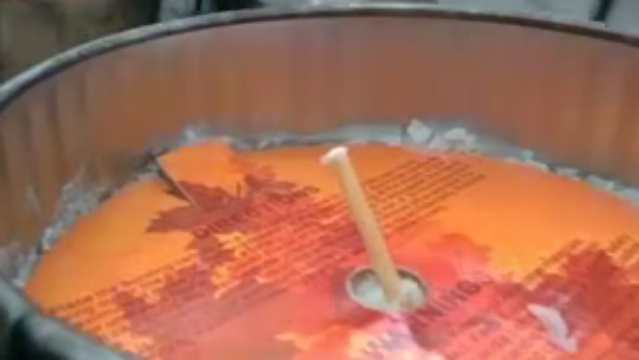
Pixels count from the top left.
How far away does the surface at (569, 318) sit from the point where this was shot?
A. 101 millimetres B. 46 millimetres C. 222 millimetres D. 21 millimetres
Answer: A. 101 millimetres
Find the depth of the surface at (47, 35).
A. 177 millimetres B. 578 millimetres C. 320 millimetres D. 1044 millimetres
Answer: A. 177 millimetres
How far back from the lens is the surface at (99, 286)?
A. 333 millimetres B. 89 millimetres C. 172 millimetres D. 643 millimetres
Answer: B. 89 millimetres
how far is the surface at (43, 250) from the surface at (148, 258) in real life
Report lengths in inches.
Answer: 0.6 inches
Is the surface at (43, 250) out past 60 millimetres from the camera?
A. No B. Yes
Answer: B. Yes
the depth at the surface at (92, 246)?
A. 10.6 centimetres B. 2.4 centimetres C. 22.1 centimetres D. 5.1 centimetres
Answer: A. 10.6 centimetres
